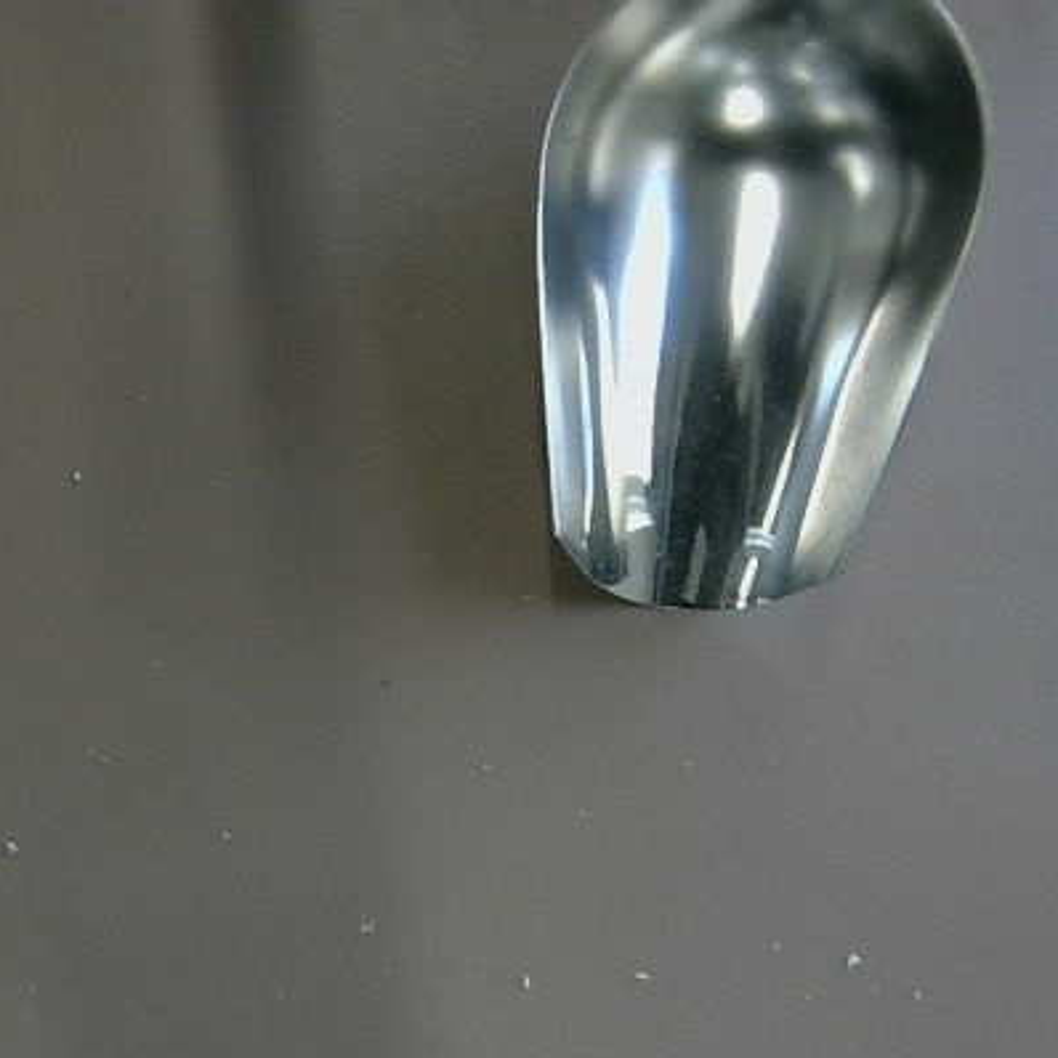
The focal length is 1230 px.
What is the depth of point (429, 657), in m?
0.315
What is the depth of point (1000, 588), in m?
0.304
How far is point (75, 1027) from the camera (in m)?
0.321
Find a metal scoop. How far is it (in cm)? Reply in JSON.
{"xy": [764, 166], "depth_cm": 28.3}
